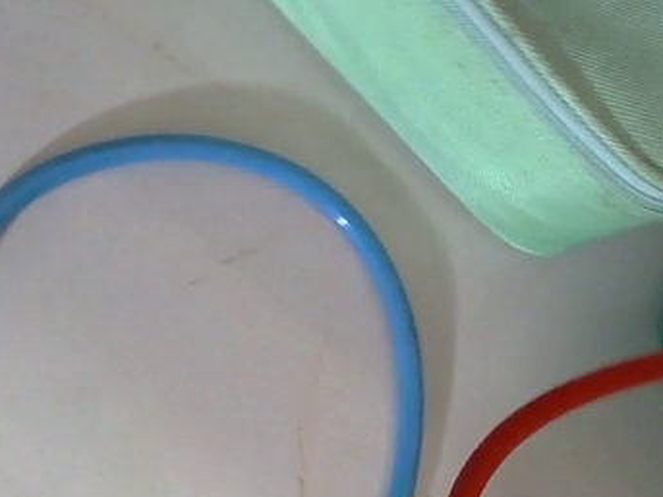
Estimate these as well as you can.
Estimate how far from the lens the spot at (354, 337) is. In mm, please.
Answer:
273 mm
farther from camera: the spot at (93, 488) than the spot at (418, 223)?
Answer:
no
What is the distance between the camera and the spot at (528, 478) in mm?
Answer:
285 mm
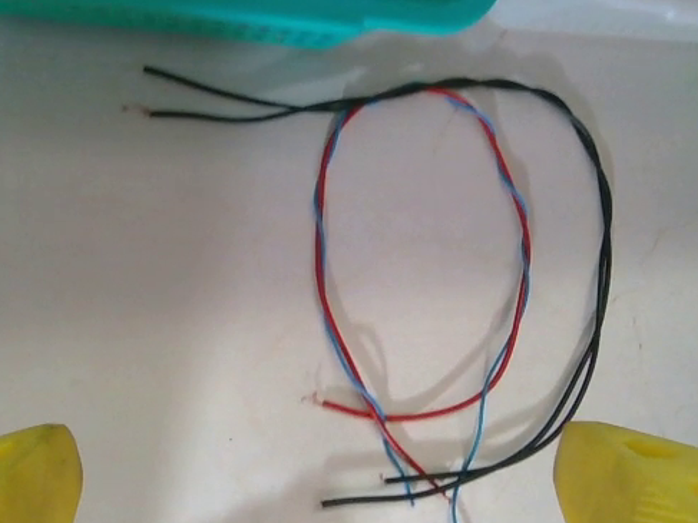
Estimate how far from the lens the spot at (3, 2) is. In mm, please.
Answer:
226 mm
farther from camera: the spot at (245, 2) than the spot at (59, 139)?
Answer:
no
What is the distance between the camera and the spot at (16, 218) in mm?
Answer:
250 mm
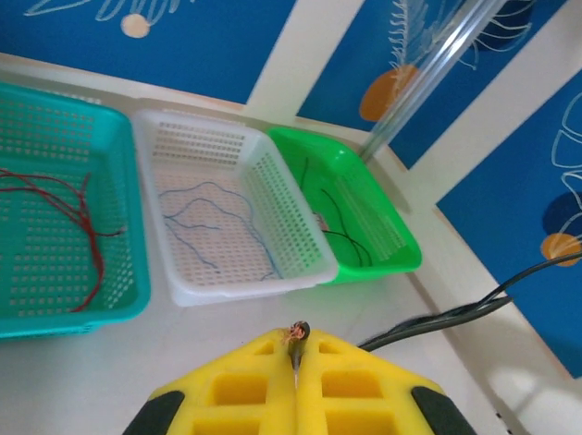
Estimate how far from the lens the spot at (80, 267) is. In mm, please.
Answer:
469 mm
farther from camera: the spot at (246, 94) than the spot at (130, 255)?
Answer:
yes
What is the distance between the camera and the spot at (126, 414) in mm?
Answer:
391 mm
